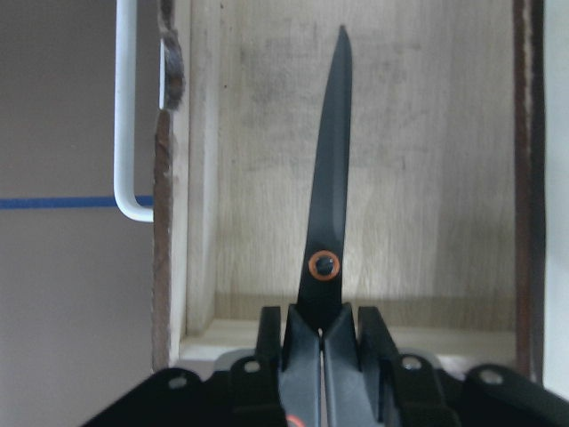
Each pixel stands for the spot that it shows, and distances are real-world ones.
the spot at column 87, row 184 to the spot at column 484, row 99 straight line: 338 mm
camera range to the spot at column 315, row 322: 147 mm
depth to the spot at column 484, row 99: 274 mm
